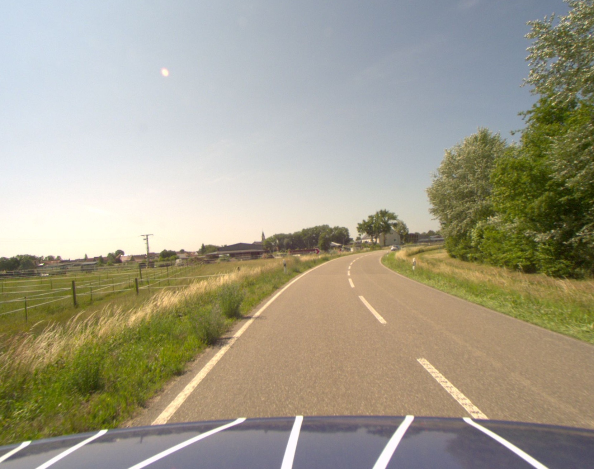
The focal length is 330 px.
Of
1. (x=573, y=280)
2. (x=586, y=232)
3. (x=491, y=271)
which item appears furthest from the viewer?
(x=491, y=271)

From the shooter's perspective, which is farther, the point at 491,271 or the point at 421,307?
the point at 491,271

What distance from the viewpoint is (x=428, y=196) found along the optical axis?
1422 inches

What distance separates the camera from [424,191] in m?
39.9

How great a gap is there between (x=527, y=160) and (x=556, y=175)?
1734 mm

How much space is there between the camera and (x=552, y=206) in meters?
17.6

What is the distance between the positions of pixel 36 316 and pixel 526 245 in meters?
29.0

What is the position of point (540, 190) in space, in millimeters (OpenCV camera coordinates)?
(13869, -2444, 18534)

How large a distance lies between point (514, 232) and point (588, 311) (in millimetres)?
16313

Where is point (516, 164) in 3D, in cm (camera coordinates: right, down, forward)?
(1242, -386, 1849)

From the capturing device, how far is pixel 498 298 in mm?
9297

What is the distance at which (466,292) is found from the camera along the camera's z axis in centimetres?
1073

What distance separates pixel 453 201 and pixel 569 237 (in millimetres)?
15700

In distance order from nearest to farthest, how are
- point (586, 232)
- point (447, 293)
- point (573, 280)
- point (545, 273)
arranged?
point (447, 293), point (586, 232), point (573, 280), point (545, 273)

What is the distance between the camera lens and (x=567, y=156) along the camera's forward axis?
14804 mm

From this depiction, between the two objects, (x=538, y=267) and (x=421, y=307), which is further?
(x=538, y=267)

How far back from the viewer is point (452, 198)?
35526 mm

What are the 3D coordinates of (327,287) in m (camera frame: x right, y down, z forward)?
(1.32, 2.27, 13.57)

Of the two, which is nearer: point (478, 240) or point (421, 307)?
point (421, 307)

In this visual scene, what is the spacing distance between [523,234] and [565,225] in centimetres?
280

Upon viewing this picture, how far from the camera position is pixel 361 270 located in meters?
23.4

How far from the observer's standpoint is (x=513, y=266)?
2374cm

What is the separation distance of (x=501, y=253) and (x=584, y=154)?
12.4m
